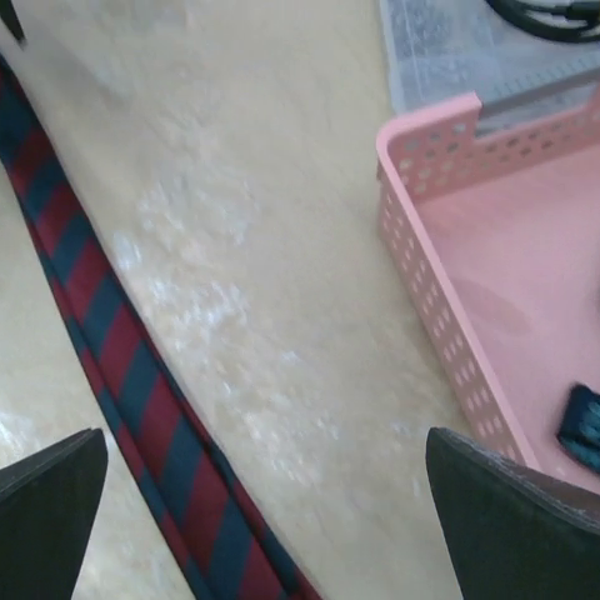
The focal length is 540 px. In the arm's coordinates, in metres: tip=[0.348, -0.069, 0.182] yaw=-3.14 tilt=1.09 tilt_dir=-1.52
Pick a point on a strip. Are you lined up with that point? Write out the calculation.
Strip: pixel (235, 563)
Spot straight below the gripper: (295, 476)
Gap right in the picture ~ -0.032 m
Gap up in the picture ~ -0.045 m
Picture right, in the arm's axes = (cos(yaw), sin(yaw)) = (cos(-3.14), sin(-3.14)) = (-1.000, -0.002)
Picture up, in the arm's axes = (-sin(yaw), cos(yaw)) = (0.002, -1.000)
Move = gap right * picture right + gap up * picture up = -0.032 * (-1.000, -0.002) + (-0.045) * (0.002, -1.000) = (0.032, 0.045) m
New position = tip + move = (0.348, -0.069) + (0.032, 0.045) = (0.380, -0.024) m
Length of the move = sqrt(0.032**2 + 0.045**2) = 0.055 m
Lined up (within 0.02 m)? 0.055 >= 0.02, so no
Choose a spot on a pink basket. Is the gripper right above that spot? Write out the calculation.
Pink basket: pixel (508, 203)
Spot straight below the gripper: (295, 476)
Gap right in the picture ~ 0.145 m
Gap up in the picture ~ 0.171 m
Picture right, in the arm's axes = (cos(yaw), sin(yaw)) = (cos(-3.14), sin(-3.14)) = (-1.000, -0.002)
Picture up, in the arm's axes = (-sin(yaw), cos(yaw)) = (0.002, -1.000)
Move = gap right * picture right + gap up * picture up = 0.145 * (-1.000, -0.002) + 0.171 * (0.002, -1.000) = (-0.145, -0.171) m
New position = tip + move = (0.348, -0.069) + (-0.145, -0.171) = (0.203, -0.240) m
Length of the move = sqrt((-0.145)**2 + (-0.171)**2) = 0.224 m
Lined up (within 0.02 m)? 0.224 >= 0.02, so no
